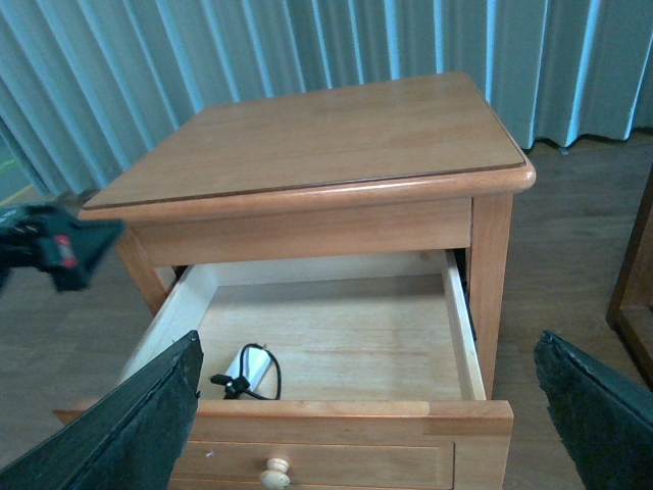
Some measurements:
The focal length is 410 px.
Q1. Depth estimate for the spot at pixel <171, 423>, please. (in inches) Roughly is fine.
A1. 3

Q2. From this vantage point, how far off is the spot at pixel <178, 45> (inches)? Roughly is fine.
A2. 52

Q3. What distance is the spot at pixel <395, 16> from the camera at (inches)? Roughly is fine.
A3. 47

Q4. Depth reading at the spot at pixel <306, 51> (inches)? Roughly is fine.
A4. 50

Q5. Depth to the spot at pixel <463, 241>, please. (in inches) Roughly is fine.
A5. 17

